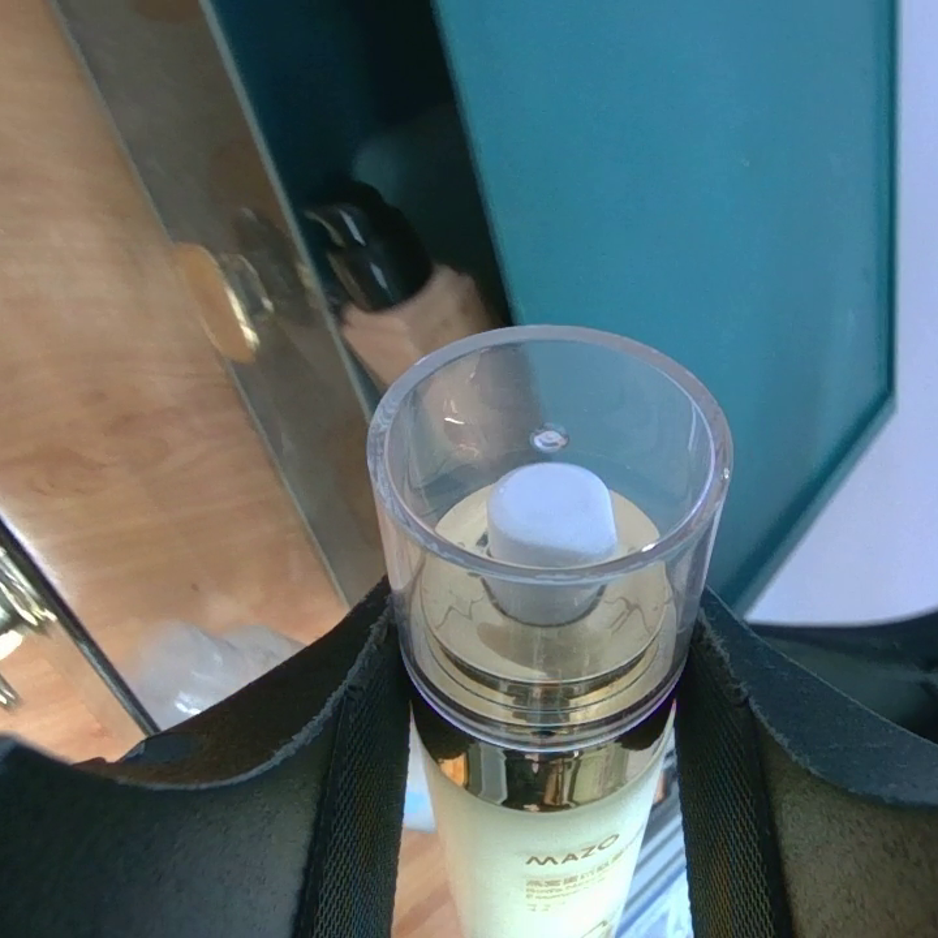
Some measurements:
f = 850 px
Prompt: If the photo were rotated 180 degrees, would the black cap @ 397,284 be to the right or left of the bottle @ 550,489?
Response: right

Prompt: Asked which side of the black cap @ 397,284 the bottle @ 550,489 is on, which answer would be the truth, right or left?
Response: right

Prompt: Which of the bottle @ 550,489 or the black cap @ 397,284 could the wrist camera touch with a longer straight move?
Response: the black cap

